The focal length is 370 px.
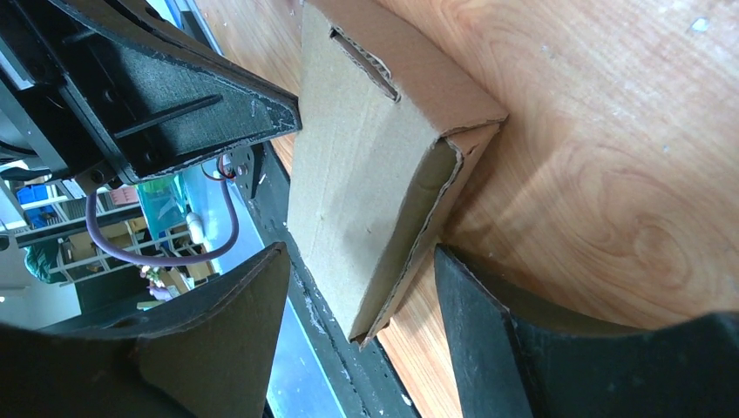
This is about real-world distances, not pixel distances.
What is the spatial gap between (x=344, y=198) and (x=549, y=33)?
0.085m

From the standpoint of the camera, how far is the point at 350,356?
0.267m

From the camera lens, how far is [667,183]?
3.18 inches

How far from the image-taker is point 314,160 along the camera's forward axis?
0.163 meters

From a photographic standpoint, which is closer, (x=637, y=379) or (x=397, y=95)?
(x=637, y=379)

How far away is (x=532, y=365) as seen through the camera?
6.5 centimetres

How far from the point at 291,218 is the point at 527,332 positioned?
0.157m

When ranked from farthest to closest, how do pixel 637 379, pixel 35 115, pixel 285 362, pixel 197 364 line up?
pixel 285 362
pixel 35 115
pixel 197 364
pixel 637 379

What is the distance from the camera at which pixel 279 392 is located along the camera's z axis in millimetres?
525

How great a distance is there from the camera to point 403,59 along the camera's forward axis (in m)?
0.114

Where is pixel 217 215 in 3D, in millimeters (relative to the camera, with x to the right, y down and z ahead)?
(-230, 13, 578)

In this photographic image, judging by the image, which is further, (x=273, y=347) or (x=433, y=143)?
(x=273, y=347)

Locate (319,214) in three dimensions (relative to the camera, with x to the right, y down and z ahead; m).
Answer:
(-0.021, 0.003, 0.171)

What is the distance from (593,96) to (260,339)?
0.108 meters

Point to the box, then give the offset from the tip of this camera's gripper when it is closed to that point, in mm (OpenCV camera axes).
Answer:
(366,192), offset (6, -23, -20)

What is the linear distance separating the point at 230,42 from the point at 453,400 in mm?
302

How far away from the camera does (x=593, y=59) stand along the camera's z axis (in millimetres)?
86

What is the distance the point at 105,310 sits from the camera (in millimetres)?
3670
